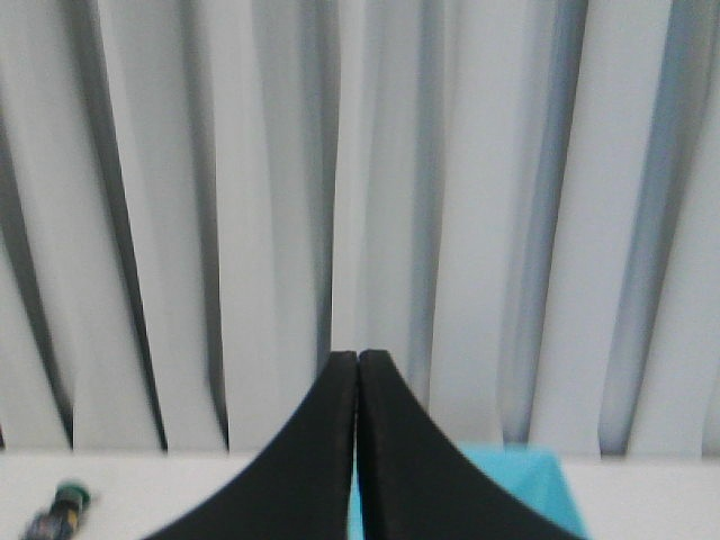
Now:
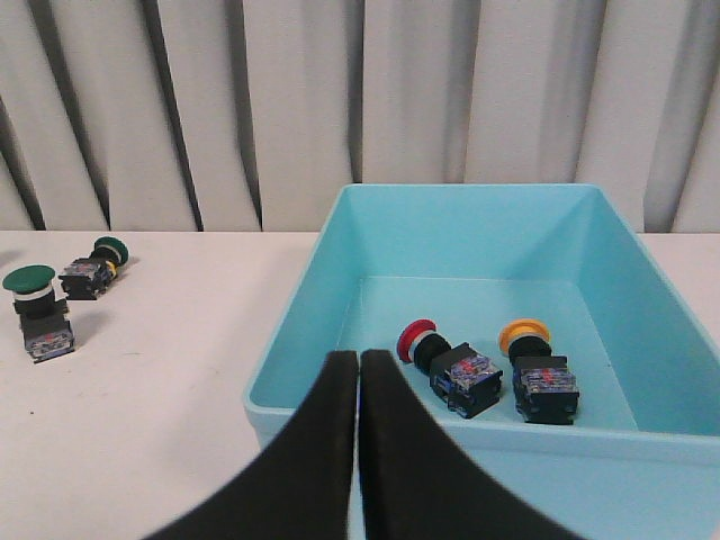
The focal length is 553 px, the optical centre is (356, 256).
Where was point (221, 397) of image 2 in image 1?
out of view
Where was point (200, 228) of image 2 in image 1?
[165, 448]
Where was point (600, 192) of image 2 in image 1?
[553, 462]
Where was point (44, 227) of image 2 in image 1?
[3, 444]
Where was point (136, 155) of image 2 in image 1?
[105, 385]
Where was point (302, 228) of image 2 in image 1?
hidden
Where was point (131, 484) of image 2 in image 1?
out of view
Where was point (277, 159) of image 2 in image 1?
[246, 389]
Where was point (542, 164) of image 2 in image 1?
[500, 398]
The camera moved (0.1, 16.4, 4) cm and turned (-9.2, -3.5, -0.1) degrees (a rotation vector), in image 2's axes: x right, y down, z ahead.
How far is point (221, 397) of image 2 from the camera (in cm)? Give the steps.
Match in image 1: out of view, so can't triangulate
Estimated depth ≈ 43.4 cm
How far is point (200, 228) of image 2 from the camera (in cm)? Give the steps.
Match in image 1: (165, 448)
Lens distortion: small
With the camera's turn undone = (165, 448) rotated by (9.2, 3.5, 0.1) degrees = (209, 350)
Shift in y = 350 − 228 = 122 px
Pixels from centre = 350 − 256 = 94 px
Depth = (focal length × move down − pixels from centre × move ahead) ÷ shift = (553 × 16.4 − 94 × 4) ÷ 122 = (9069.2 − 376) ÷ 122 = 8693.2 ÷ 122 = 71.3 cm
